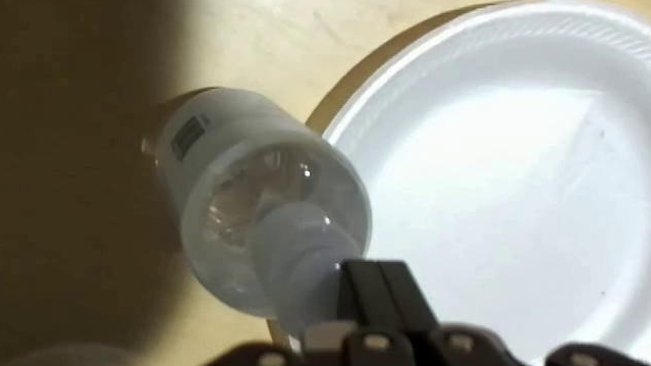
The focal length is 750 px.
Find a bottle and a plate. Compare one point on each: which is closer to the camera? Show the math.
Bottle: at (265, 188), depth: about 21.7 cm
Plate: at (532, 137), depth: about 33.4 cm
Comparison: 21.7 < 33.4
Answer: bottle
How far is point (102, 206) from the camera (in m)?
0.305
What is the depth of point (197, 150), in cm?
23.6
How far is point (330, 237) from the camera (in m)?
0.193
